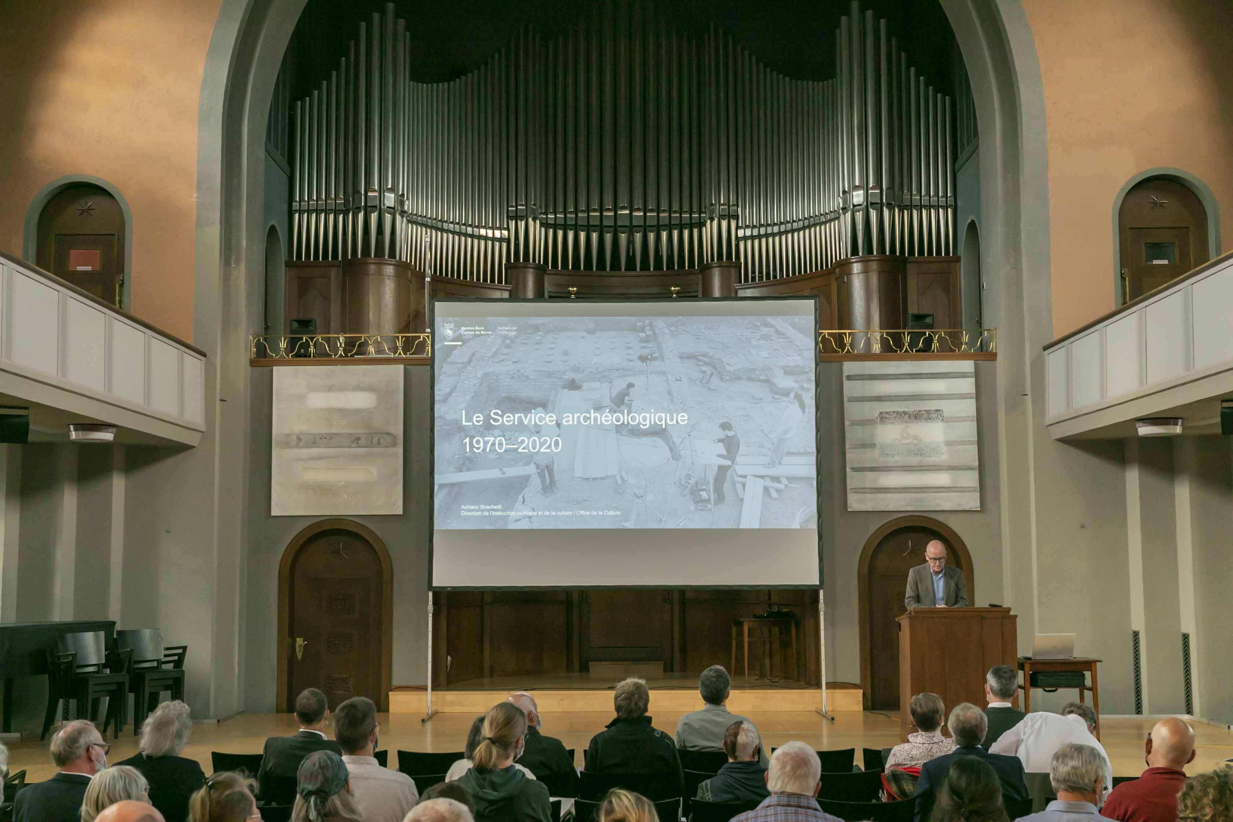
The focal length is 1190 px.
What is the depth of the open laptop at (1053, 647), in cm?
943.0
